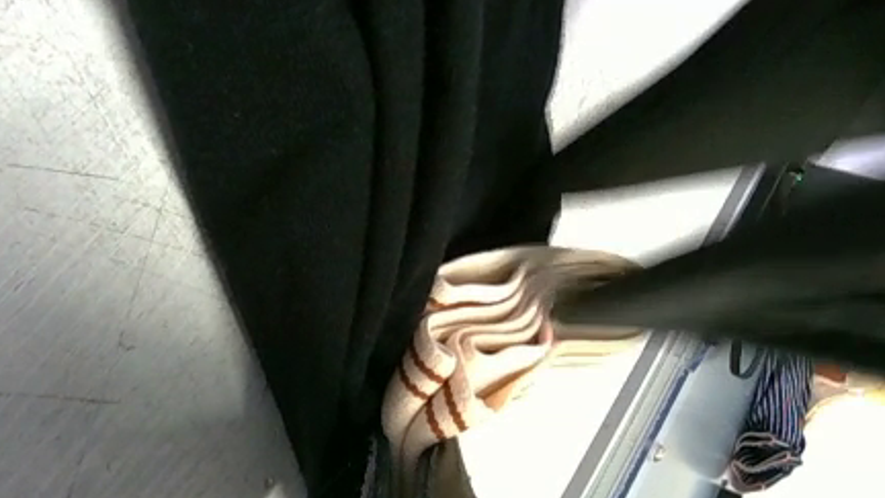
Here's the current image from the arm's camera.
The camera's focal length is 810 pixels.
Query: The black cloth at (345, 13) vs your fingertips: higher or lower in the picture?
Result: higher
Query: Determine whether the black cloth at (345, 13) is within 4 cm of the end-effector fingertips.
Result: nope
